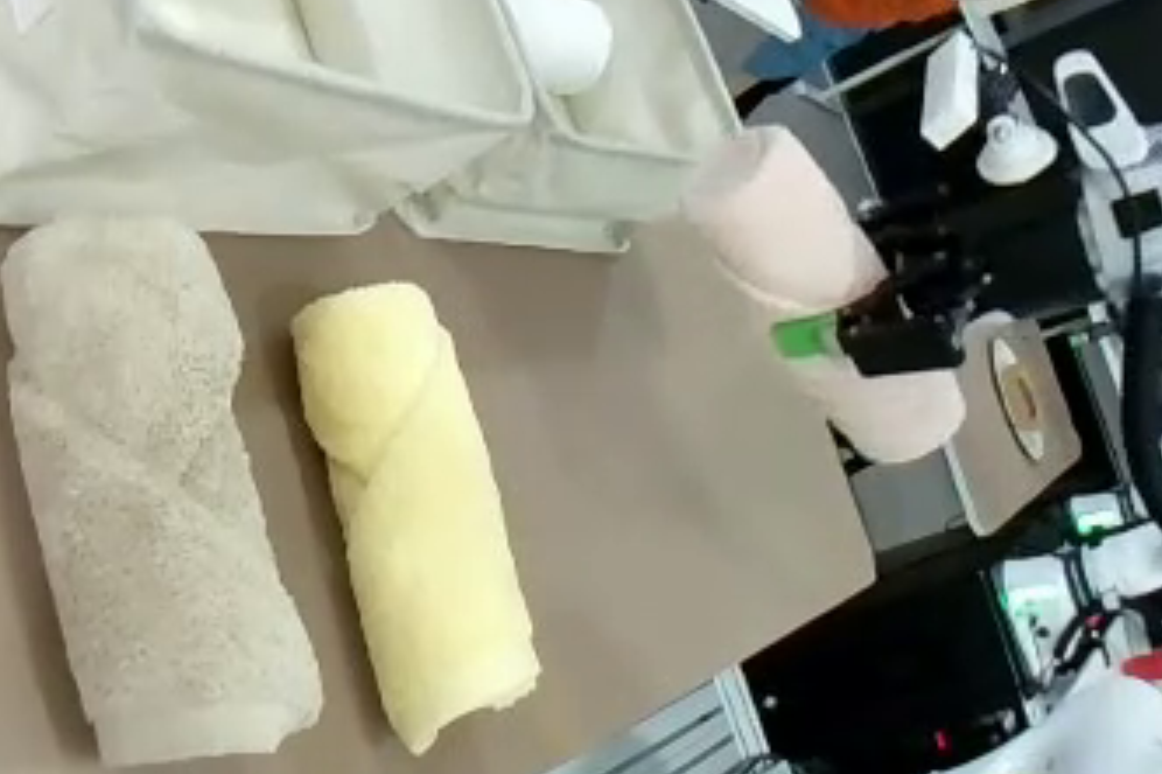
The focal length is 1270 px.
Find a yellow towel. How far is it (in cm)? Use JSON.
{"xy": [379, 379], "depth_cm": 58.5}
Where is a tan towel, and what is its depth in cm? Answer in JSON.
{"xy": [187, 639], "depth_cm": 42.2}
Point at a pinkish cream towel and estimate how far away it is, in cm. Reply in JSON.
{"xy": [768, 211], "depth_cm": 61.6}
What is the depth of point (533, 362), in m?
0.813
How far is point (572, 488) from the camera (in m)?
0.806
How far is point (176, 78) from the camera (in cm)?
45.1
